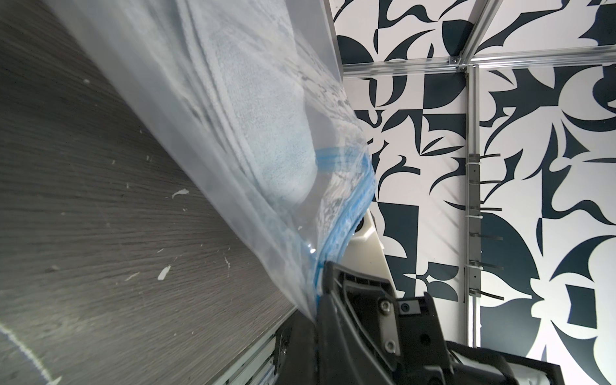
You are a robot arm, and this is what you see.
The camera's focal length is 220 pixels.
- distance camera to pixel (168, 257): 0.180 meters
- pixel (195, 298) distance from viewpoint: 0.211 meters
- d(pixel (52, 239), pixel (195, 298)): 0.120 meters
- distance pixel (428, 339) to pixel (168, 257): 0.197 meters
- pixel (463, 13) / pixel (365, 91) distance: 0.344 meters
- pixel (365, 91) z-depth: 0.847 meters
